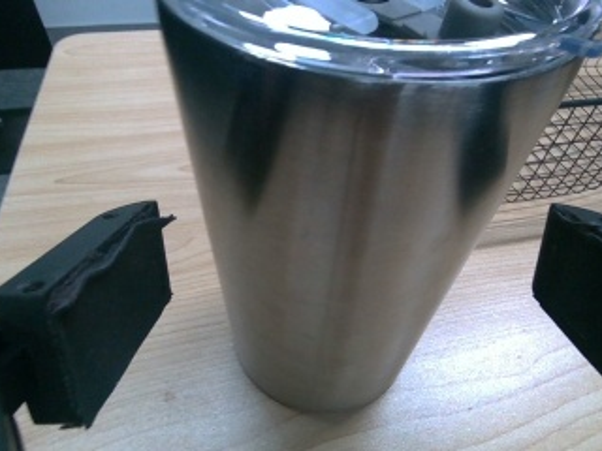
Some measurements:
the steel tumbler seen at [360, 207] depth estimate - 0.077 meters
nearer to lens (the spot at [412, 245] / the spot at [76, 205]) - the spot at [412, 245]
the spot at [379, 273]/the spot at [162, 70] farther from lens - the spot at [162, 70]
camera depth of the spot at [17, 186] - 0.263 meters
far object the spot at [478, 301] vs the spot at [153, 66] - the spot at [153, 66]
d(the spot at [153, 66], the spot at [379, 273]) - 0.337 meters
